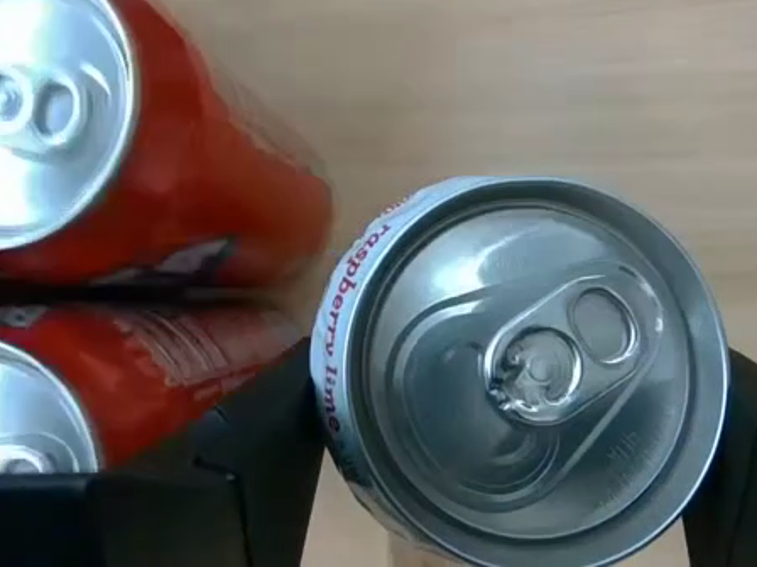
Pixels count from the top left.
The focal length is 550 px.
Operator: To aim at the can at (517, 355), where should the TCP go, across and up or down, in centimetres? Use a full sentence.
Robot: The horizontal and vertical correction to target the can at (517, 355) is 0.6 centimetres right and 1.6 centimetres up.
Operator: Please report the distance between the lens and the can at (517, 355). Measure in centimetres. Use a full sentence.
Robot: The can at (517, 355) sits 8.1 centimetres from the camera.
